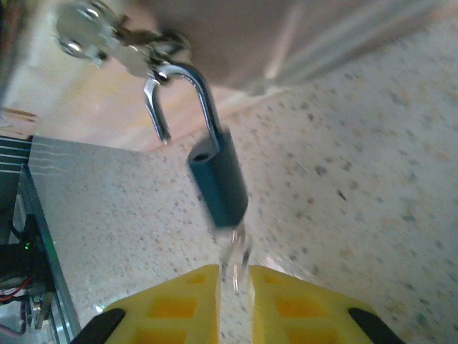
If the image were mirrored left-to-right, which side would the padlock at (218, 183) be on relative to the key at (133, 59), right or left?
left
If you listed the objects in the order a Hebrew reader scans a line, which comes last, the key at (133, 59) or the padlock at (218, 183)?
the key
